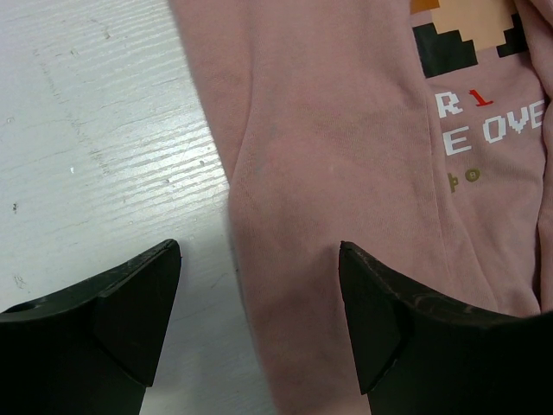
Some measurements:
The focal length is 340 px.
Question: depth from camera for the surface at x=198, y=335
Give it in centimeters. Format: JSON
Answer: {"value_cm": 16}

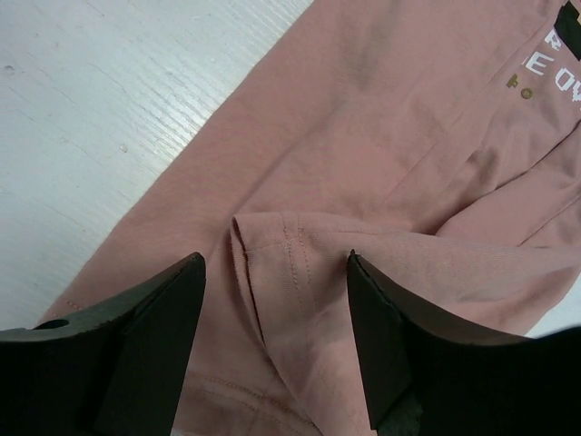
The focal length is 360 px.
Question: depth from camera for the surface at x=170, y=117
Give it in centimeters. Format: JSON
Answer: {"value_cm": 17}

